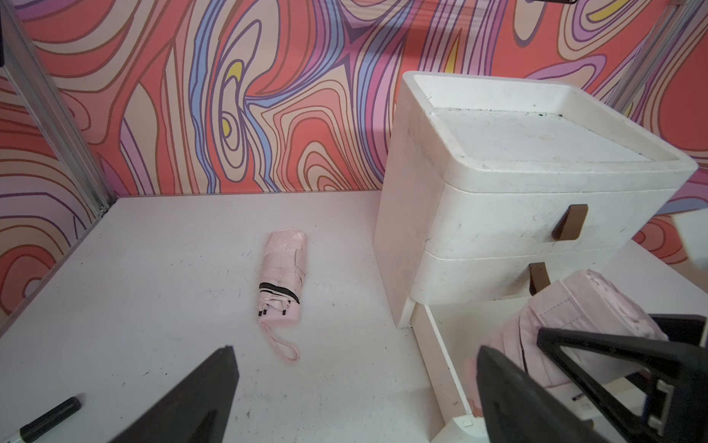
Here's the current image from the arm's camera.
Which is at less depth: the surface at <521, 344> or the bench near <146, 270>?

The surface at <521, 344>

